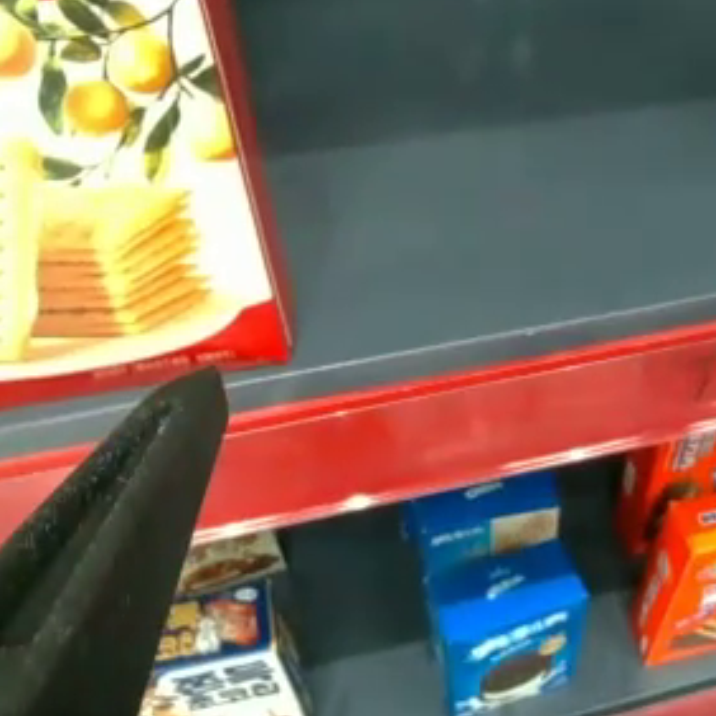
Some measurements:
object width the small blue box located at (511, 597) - 9.8 centimeters.
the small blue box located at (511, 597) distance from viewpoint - 53.1 centimeters.
